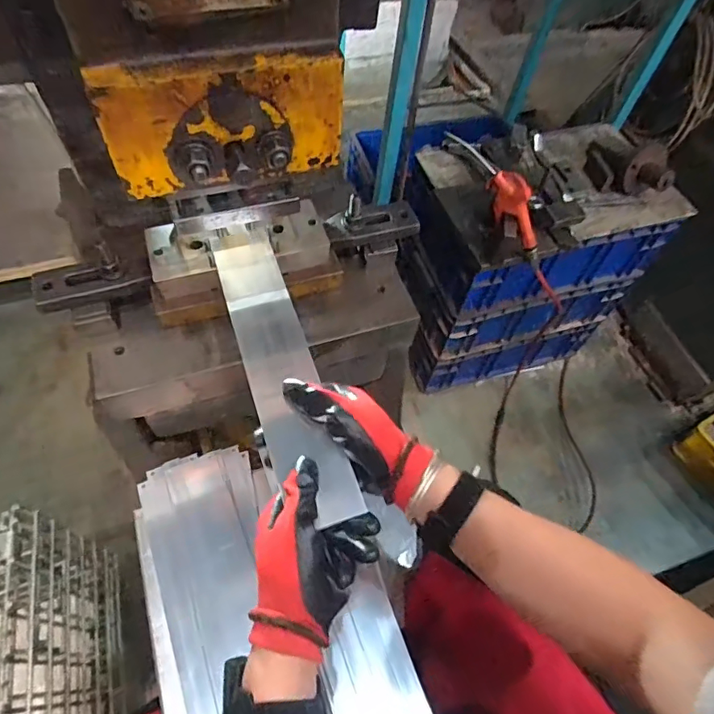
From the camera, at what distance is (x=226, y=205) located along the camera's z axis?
47.0cm

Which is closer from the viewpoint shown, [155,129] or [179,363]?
[155,129]

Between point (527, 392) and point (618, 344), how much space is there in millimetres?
333

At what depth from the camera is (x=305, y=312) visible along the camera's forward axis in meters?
0.583

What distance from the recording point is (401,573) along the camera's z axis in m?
0.586

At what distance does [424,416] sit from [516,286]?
0.471 m

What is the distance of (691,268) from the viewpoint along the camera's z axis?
120.7cm

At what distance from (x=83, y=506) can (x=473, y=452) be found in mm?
889

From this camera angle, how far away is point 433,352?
1190 mm

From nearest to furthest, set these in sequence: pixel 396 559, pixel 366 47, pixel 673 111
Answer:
pixel 396 559 → pixel 673 111 → pixel 366 47

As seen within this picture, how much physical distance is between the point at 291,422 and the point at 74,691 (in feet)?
1.894

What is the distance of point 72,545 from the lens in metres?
0.772

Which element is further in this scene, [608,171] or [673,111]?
[673,111]

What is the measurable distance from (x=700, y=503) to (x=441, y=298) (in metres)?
0.805

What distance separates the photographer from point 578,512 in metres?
1.201

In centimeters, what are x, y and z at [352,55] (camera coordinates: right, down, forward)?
(-1.4, -98.1, 163.3)

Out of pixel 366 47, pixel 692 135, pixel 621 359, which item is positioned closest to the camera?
pixel 692 135

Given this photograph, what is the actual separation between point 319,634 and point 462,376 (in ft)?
3.418

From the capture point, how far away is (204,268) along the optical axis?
522mm

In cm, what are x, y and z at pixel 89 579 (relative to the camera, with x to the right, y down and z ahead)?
(-42.6, 35.5, 80.0)

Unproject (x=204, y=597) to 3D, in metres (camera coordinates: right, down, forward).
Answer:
(-0.165, 0.260, 0.544)

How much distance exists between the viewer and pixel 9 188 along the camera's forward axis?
1314 mm

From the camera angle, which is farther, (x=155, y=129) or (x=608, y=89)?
(x=608, y=89)
